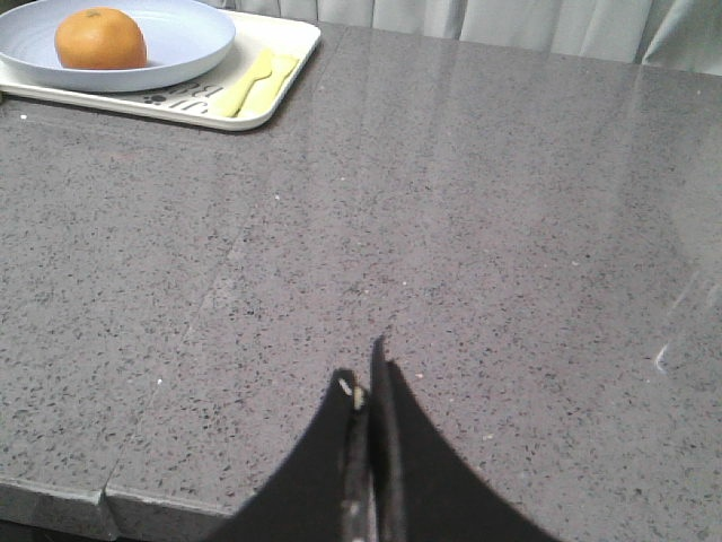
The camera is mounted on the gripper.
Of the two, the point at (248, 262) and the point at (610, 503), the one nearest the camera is the point at (610, 503).
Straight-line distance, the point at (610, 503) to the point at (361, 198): 9.9in.
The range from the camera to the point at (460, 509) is 2.6in.
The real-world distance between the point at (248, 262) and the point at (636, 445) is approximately 9.3in.
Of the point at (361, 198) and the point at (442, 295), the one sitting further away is the point at (361, 198).
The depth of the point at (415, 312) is 13.0in.
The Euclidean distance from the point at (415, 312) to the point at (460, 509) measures 10.4in.
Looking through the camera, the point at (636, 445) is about 10.8in away.
